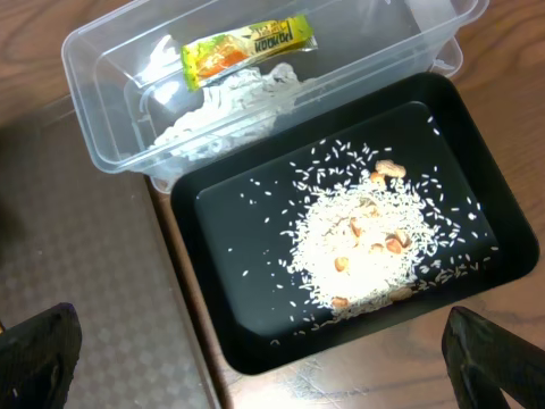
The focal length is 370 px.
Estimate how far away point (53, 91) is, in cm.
42.4
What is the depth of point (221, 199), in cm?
37.3
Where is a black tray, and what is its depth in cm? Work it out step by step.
Position in the image: (397, 118)
Endpoints: (198, 278), (495, 166)
Apparent span = √((495 - 198)² + (278 - 166)²) = 317 px
True span ≈ 27.5 cm
Depth = focal length · true span / apparent span = 370 · 27.5 / 317 = 32.1 cm
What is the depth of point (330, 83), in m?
0.28
